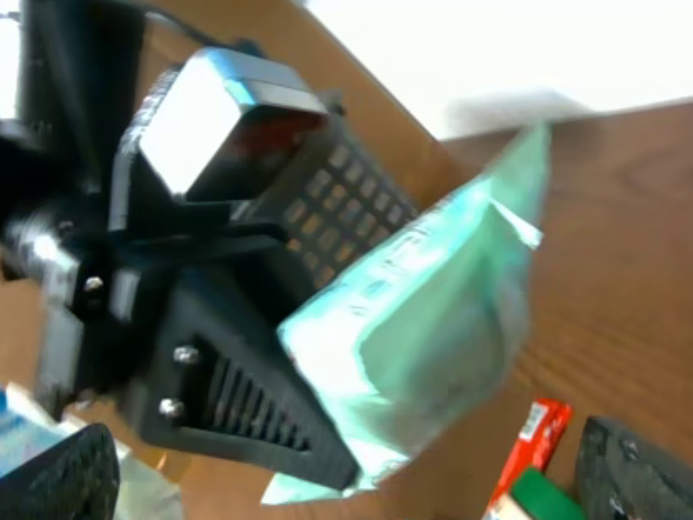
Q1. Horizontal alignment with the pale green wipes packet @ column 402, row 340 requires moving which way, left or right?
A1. right

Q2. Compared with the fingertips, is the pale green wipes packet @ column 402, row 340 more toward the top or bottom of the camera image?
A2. Top.

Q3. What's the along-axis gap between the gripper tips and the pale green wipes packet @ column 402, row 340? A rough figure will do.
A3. Roughly 0.03 metres.

